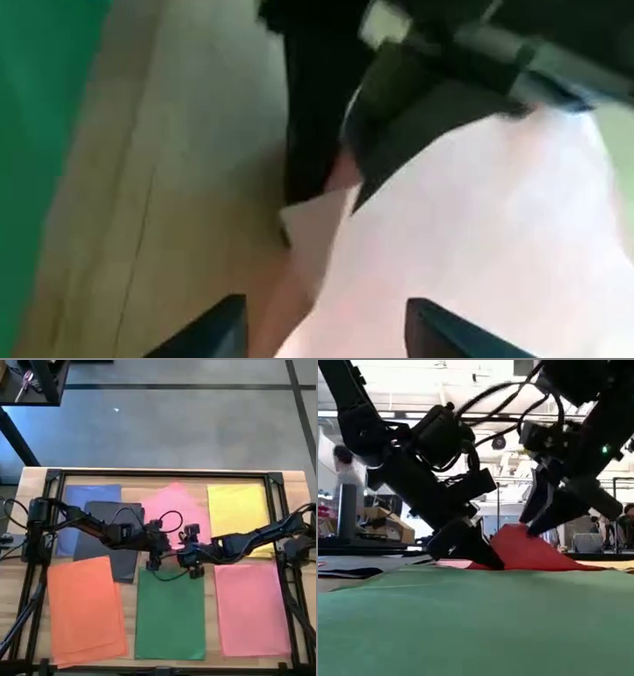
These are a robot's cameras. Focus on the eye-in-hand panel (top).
How far ahead of the fingertips is the raised pink paper @ x=467, y=218, measured along the gripper's pointing direction? No need to be exact.
12 cm
Estimate the left/right move needed to align the gripper with the raised pink paper @ x=467, y=218. No need to be exact.
7 cm to the right
